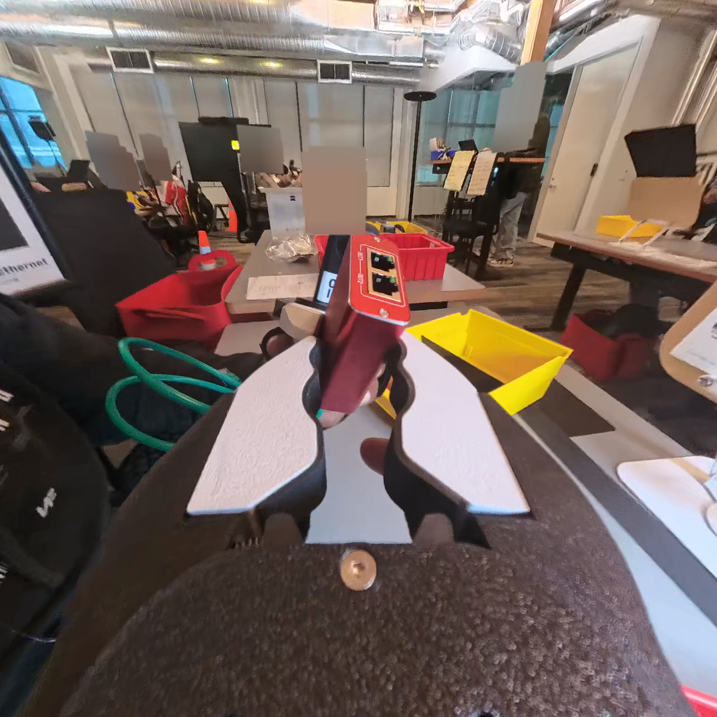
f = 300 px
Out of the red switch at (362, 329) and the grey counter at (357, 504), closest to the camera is the red switch.
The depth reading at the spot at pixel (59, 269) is 59.3 cm.
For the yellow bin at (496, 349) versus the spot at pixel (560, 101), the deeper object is the spot at pixel (560, 101).
